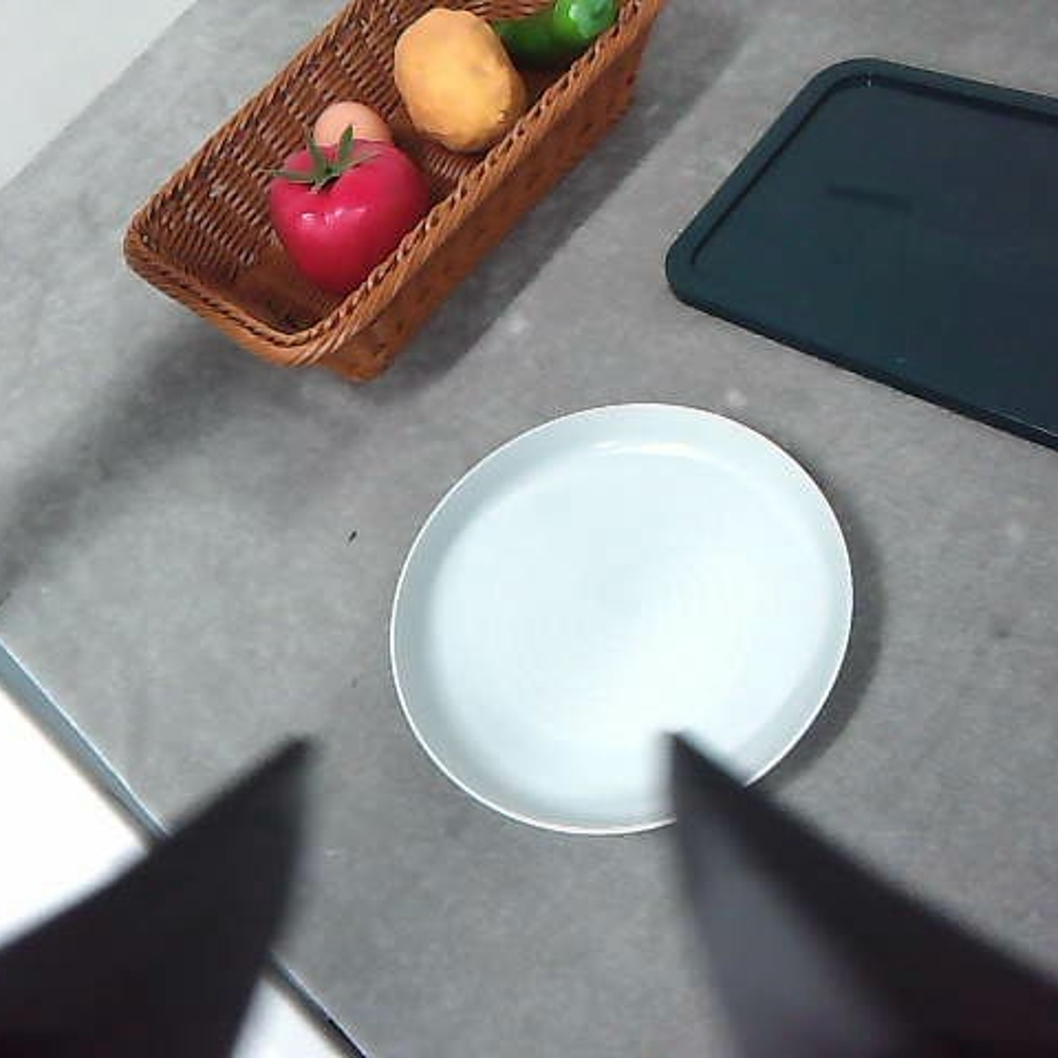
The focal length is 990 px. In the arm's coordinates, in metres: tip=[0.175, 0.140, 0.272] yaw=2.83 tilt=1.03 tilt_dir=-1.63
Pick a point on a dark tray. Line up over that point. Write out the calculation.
Dark tray: pixel (946, 236)
Where the gripper would land: (778, 1045)
Offset right in the image ~ 0.125 m
Offset up in the image ~ 0.308 m
Image right, in the arm's axes = (cos(yaw), sin(yaw)) = (cos(2.83), sin(2.83)) = (-0.952, 0.307)
Image up, in the arm's axes = (-sin(yaw), cos(yaw)) = (-0.307, -0.952)
Move = offset right * image right + offset up * image up = 0.125 * (-0.952, 0.307) + 0.308 * (-0.307, -0.952) = (-0.214, -0.255) m
Goal = tip + move = (0.175, 0.140) + (-0.214, -0.255) = (-0.039, -0.115) m
Distance to move = sqrt((-0.214)**2 + (-0.255)**2) = 0.333 m
Lined up to begin with (within 0.02 m)? 0.333 >= 0.02, so no
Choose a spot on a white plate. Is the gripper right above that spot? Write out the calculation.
White plate: pixel (633, 578)
Where the gripper would land: (778, 1045)
Offset right in the image ~ -0.028 m
Offset up in the image ~ 0.169 m
Image right, in the arm's axes = (cos(yaw), sin(yaw)) = (cos(2.83), sin(2.83)) = (-0.952, 0.307)
Image up, in the arm's axes = (-sin(yaw), cos(yaw)) = (-0.307, -0.952)
Move = offset right * image right + offset up * image up = -0.028 * (-0.952, 0.307) + 0.169 * (-0.307, -0.952) = (-0.025, -0.169) m
Goal = tip + move = (0.175, 0.140) + (-0.025, -0.169) = (0.150, -0.029) m
Distance to move = sqrt((-0.025)**2 + (-0.169)**2) = 0.171 m
Lined up (within 0.02 m)? 0.171 >= 0.02, so no
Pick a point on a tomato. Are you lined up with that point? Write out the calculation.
Tomato: pixel (344, 199)
Where the gripper would land: (778, 1045)
Offset right in the image ~ -0.143 m
Offset up in the image ~ 0.383 m
Image right, in the arm's axes = (cos(yaw), sin(yaw)) = (cos(2.83), sin(2.83)) = (-0.952, 0.307)
Image up, in the arm's axes = (-sin(yaw), cos(yaw)) = (-0.307, -0.952)
Move = offset right * image right + offset up * image up = -0.143 * (-0.952, 0.307) + 0.383 * (-0.307, -0.952) = (0.019, -0.409) m
Goal = tip + move = (0.175, 0.140) + (0.019, -0.409) = (0.194, -0.269) m
Distance to move = sqrt(0.019**2 + (-0.409)**2) = 0.409 m
Lined up (within 0.02 m)? 0.409 >= 0.02, so no
